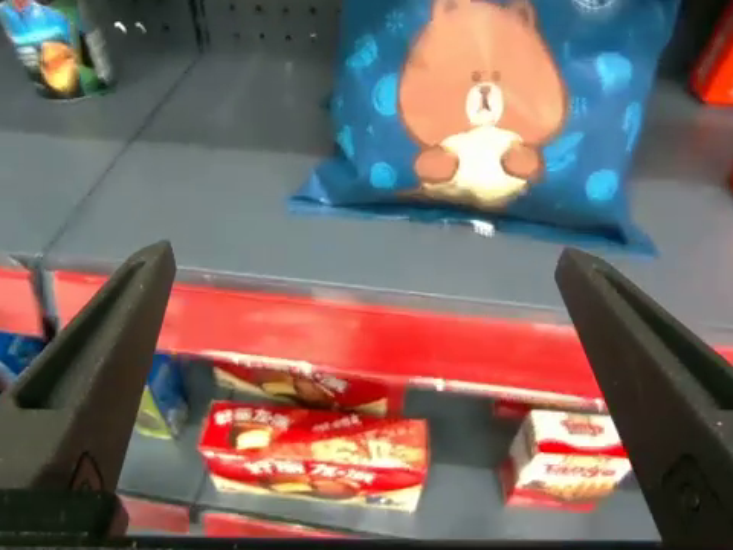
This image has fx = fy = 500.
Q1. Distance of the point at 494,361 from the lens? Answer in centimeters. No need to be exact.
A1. around 26 centimeters

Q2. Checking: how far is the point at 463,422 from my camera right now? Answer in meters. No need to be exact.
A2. around 0.64 meters

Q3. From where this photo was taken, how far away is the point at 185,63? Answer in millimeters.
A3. around 448 millimeters

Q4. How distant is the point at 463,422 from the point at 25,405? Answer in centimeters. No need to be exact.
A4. around 61 centimeters

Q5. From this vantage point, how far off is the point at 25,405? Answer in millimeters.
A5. around 72 millimeters

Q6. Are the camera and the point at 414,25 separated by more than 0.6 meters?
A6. nope

